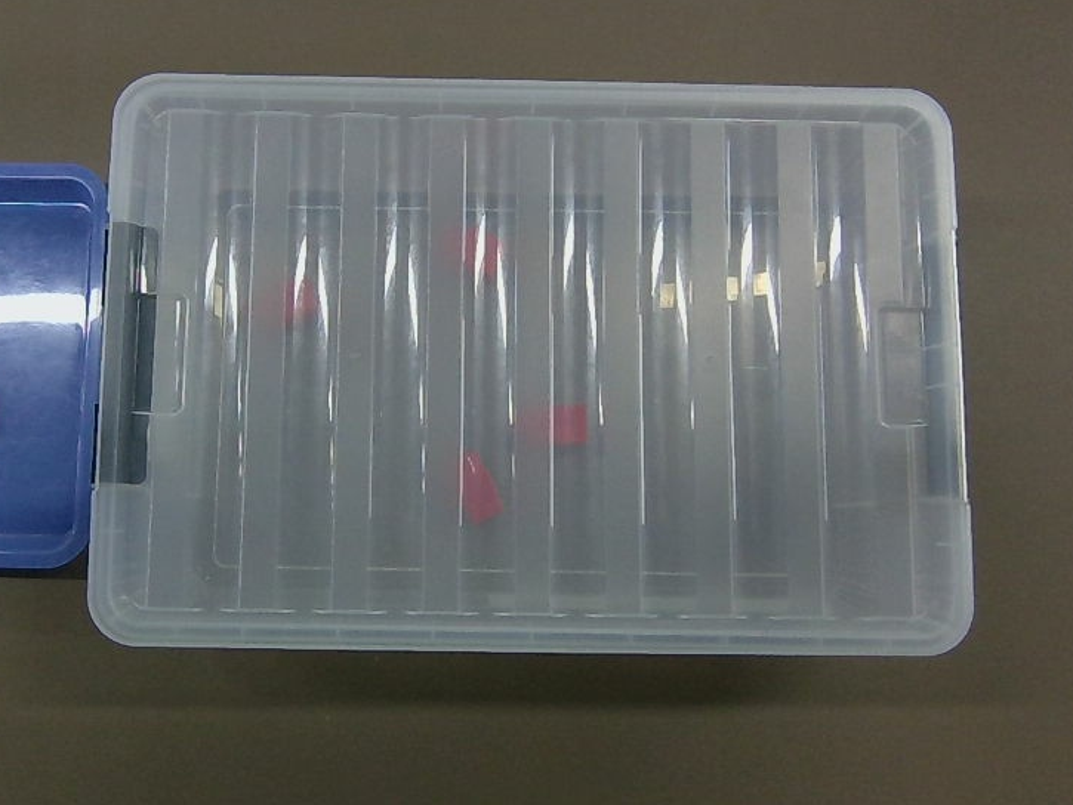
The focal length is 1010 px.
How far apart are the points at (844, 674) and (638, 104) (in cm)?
49.2
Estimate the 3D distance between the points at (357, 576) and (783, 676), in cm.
39.3
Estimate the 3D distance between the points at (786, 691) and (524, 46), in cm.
58.9
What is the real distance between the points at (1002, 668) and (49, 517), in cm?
79.6
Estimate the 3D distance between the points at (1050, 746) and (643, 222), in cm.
55.1
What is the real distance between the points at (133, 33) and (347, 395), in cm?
42.9
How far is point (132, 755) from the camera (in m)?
0.821
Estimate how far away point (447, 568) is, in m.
0.670
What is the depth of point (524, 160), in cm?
70.0
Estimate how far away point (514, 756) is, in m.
0.819
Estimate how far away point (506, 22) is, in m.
0.890
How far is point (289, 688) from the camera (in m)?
0.832
